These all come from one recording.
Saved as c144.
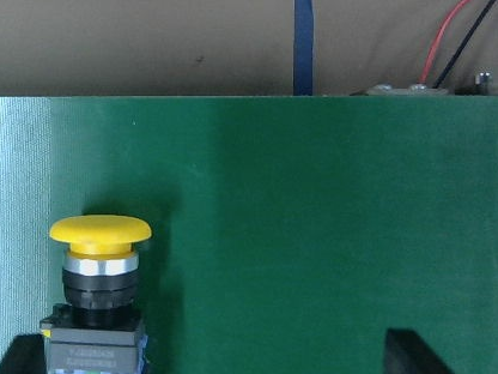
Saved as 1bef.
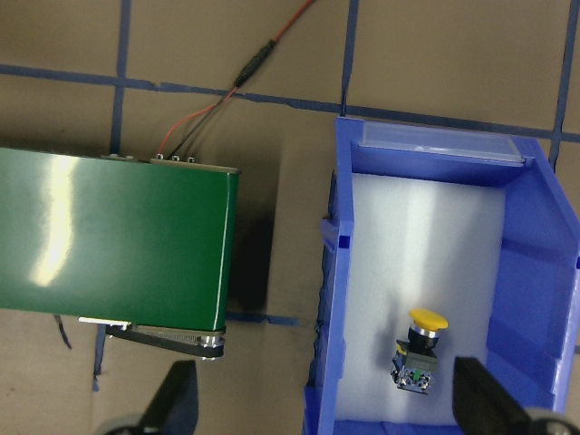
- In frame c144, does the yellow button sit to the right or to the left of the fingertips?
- Left.
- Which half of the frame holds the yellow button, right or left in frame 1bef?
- Right.
